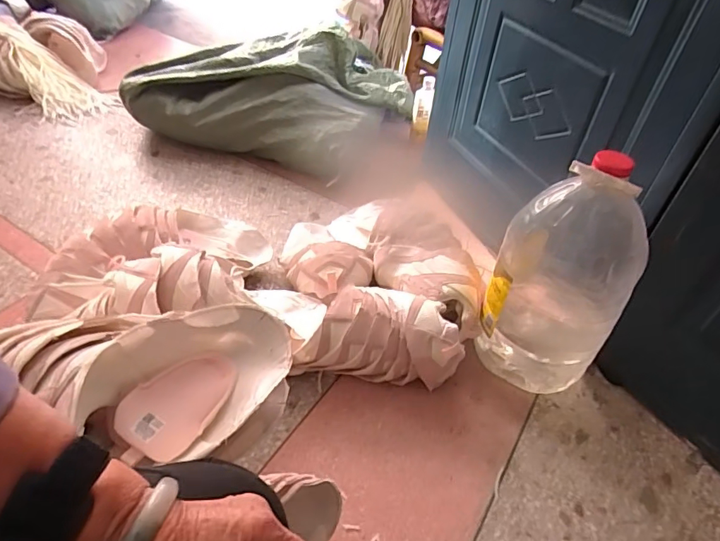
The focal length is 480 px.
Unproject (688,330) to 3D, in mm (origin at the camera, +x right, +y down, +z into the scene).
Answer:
(492, 90, 726)

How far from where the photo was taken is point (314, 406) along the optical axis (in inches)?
31.42

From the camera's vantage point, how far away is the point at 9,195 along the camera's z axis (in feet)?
3.711

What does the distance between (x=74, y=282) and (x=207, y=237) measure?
0.263m

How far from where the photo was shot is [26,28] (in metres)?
1.490

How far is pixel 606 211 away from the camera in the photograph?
2.188 ft

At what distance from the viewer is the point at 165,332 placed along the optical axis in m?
0.505

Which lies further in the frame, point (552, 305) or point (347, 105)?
point (347, 105)

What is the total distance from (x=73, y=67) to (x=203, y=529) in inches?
65.82

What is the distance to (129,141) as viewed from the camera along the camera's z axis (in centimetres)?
133.0

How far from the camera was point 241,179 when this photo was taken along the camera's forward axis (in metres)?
1.252

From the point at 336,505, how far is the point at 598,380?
1.809 ft

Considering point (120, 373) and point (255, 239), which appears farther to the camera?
point (255, 239)

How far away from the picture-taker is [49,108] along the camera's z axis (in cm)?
137.5

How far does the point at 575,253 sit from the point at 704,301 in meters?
0.198

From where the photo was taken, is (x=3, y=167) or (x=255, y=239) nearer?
(x=255, y=239)

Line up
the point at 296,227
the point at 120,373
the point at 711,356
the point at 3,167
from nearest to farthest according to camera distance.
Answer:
1. the point at 120,373
2. the point at 711,356
3. the point at 296,227
4. the point at 3,167

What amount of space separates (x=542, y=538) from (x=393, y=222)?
599mm

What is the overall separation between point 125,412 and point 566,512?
0.615 meters

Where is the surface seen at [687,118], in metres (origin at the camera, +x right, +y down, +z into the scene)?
(0.432, -0.200, 0.639)

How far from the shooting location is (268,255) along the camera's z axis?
100.1 cm

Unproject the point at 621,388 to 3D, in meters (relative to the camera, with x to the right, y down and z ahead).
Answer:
(0.467, 0.210, 0.864)

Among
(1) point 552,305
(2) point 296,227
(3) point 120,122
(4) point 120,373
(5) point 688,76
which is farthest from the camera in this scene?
(3) point 120,122
